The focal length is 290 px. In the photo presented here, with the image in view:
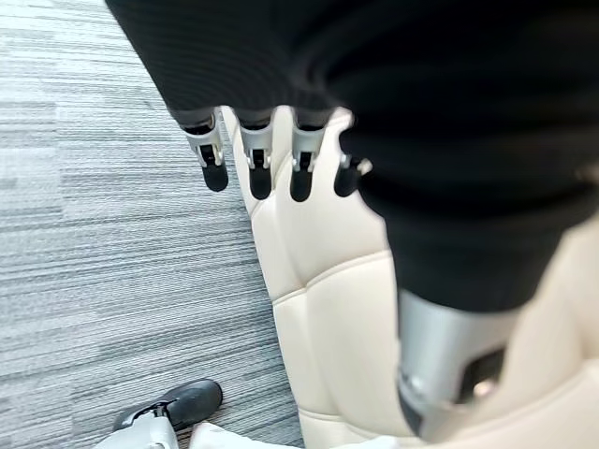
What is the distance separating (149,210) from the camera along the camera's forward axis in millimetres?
616

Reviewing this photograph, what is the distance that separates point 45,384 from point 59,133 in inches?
19.19

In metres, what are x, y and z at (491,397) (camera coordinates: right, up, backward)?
(0.163, -0.136, -0.255)

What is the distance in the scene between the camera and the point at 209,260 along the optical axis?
619 mm

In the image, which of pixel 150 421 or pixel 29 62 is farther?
pixel 29 62

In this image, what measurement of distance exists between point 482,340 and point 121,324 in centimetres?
61.5

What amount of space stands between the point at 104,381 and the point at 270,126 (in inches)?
22.33

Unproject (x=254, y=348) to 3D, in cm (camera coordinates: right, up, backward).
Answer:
(-10.3, -21.7, -59.2)

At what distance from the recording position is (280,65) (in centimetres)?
6.2

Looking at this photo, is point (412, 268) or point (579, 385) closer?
point (412, 268)

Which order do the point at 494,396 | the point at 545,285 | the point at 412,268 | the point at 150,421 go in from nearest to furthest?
the point at 412,268 < the point at 494,396 < the point at 545,285 < the point at 150,421

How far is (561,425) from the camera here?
265mm

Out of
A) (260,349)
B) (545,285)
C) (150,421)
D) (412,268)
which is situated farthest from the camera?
(260,349)

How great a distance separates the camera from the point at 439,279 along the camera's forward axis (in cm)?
6.0

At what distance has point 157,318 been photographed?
21.89 inches

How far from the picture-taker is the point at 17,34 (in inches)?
25.51

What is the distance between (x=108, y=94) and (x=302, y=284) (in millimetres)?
655

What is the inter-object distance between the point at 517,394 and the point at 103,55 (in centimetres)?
99.2

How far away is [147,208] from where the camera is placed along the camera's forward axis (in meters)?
0.62

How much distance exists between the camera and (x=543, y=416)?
10.34 inches

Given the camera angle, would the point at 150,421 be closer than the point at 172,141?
Yes

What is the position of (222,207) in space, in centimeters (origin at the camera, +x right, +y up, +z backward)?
(-19.0, 7.9, -67.0)
